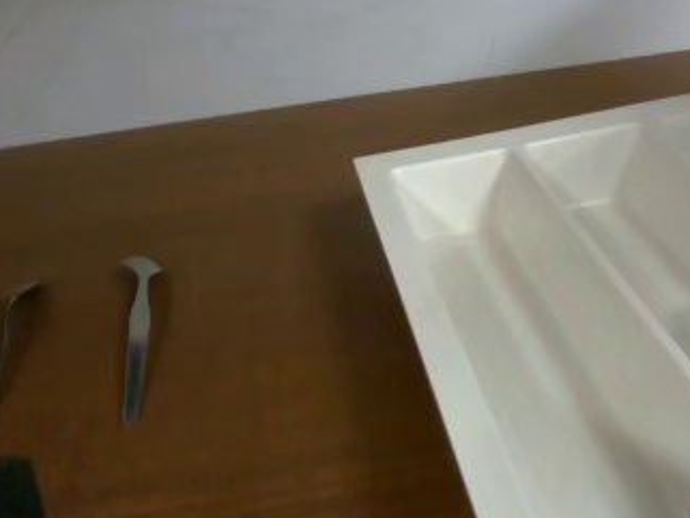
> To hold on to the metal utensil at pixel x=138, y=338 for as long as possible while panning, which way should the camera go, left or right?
left
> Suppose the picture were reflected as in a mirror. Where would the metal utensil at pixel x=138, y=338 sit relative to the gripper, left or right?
right
